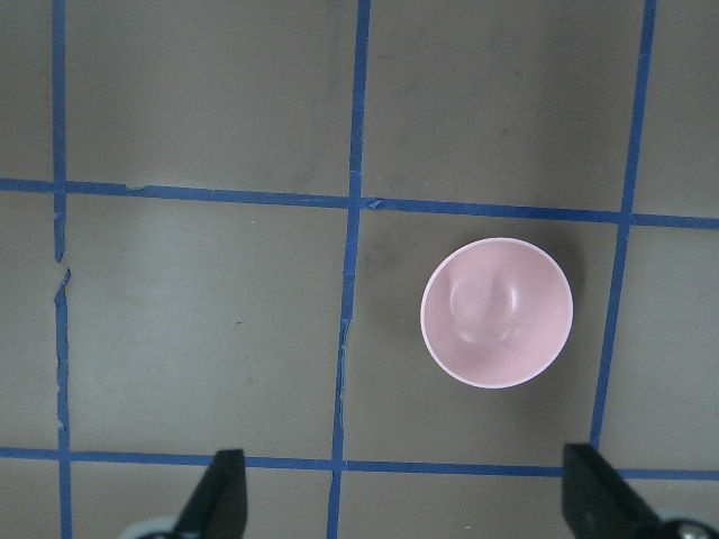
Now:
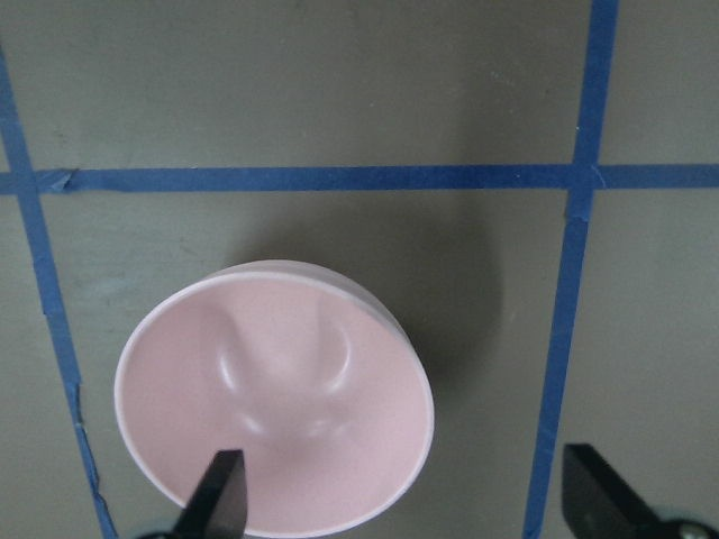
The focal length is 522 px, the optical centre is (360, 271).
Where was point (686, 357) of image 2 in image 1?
[676, 316]
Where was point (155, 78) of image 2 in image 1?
[433, 158]
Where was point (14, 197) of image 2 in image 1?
[346, 209]
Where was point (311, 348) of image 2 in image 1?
[486, 301]
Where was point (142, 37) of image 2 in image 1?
[431, 140]
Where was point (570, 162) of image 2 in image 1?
[619, 211]
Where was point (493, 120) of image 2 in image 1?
[585, 189]
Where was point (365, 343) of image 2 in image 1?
[520, 295]
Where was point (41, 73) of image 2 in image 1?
[379, 151]
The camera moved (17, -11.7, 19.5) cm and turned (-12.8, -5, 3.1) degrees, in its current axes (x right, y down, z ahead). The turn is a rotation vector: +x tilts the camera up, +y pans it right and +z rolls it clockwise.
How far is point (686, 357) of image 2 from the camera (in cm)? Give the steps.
In image 1: (676, 316)
Lens distortion: small
Without the rotation = (676, 316) rotated by (12.8, 5, -3.1) degrees = (744, 178)
Disparity in y = 178 − 357 = -179 px
Pixels from centre = 178 − 271 = -93 px
Depth = (focal length × move down − pixels from centre × move ahead) ÷ disparity = (522 × (-11.7) − (-93) × 19.5) ÷ (-179) = (-6107.4 − (-1813.5)) ÷ (-179) = -4293.9 ÷ (-179) = 24.0 cm
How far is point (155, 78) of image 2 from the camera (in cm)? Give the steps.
In image 1: (433, 158)
Lens distortion: small
Without the rotation = (433, 158) rotated by (12.8, 5, -3.1) degrees = (478, 19)
Disparity in x = 478 − 155 = 323 px
Pixels from centre = 478 − 360 = 118 px
Depth = (focal length × move right − pixels from centre × move ahead) ÷ disparity = (522 × 17 − 118 × 19.5) ÷ 323 = (8874 − 2301) ÷ 323 = 6573 ÷ 323 = 20.3 cm
